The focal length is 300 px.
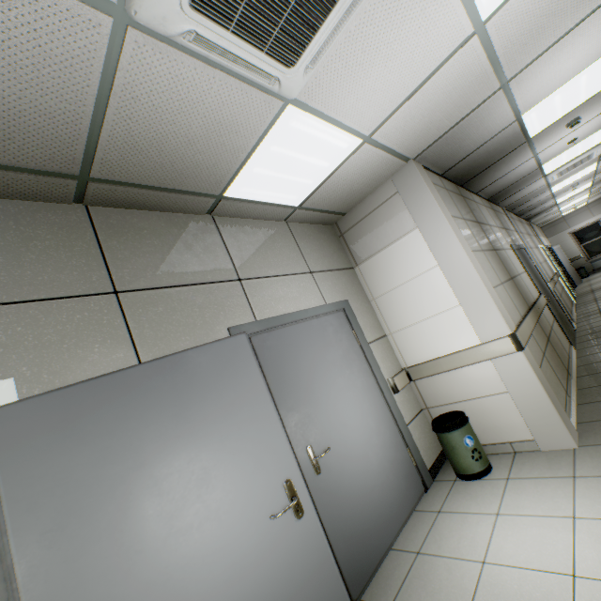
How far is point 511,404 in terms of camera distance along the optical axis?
10.2 ft

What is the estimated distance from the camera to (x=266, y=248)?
124 inches

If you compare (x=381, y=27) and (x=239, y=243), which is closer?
(x=381, y=27)

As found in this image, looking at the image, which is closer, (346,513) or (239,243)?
(346,513)

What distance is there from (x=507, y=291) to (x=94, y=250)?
446 centimetres

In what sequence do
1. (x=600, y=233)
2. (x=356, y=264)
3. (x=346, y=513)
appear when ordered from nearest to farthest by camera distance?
(x=346, y=513)
(x=356, y=264)
(x=600, y=233)

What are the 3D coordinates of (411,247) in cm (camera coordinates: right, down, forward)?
(132, -63, 357)

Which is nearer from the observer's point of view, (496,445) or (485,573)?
(485,573)

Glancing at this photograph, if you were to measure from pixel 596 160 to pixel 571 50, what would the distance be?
636 centimetres

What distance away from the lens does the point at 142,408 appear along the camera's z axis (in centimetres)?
163

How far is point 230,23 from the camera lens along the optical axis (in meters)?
1.39

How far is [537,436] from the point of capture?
9.73ft

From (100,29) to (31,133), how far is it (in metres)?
0.66

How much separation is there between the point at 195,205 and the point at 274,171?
743 millimetres

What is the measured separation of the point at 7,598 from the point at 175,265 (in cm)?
189

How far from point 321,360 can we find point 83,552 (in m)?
2.06

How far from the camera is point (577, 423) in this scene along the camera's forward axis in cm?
316

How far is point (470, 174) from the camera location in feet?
15.0

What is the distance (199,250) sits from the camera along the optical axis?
258 centimetres

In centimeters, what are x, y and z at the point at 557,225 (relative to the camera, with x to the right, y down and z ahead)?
(1381, -401, 1616)

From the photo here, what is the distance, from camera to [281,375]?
8.36 feet

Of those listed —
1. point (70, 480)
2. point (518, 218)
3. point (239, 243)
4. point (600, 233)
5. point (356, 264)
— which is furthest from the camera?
point (600, 233)

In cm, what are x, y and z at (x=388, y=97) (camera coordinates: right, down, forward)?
(68, -158, 233)
